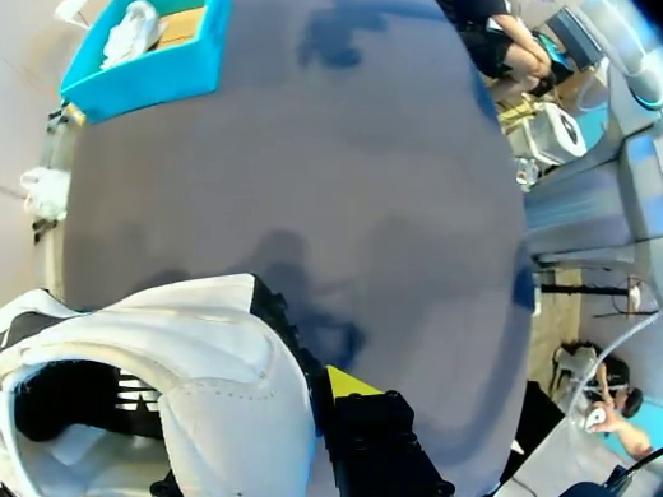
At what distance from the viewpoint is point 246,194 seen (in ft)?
1.317

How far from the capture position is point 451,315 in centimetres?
43.9

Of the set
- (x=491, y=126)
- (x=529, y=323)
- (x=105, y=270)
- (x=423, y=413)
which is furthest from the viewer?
(x=491, y=126)

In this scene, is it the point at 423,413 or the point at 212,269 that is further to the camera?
the point at 423,413

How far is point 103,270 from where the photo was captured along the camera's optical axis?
342 millimetres

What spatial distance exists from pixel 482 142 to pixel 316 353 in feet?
1.805

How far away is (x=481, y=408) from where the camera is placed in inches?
17.04

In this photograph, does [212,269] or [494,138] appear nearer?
[212,269]

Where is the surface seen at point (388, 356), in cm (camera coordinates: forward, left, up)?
(41.1, -9.6, -17.4)

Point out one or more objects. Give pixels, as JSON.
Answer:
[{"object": "shoe", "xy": [198, 375]}]

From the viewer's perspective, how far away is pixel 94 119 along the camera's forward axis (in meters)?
0.348

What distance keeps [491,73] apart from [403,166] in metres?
1.163

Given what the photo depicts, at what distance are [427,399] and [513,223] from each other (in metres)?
0.400

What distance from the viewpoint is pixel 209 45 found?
32.0 centimetres

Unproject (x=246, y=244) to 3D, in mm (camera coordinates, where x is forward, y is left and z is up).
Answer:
(393, 127, 7)

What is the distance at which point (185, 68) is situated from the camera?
12.72 inches

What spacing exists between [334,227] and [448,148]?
0.292 m

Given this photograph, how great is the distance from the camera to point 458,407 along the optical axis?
424mm
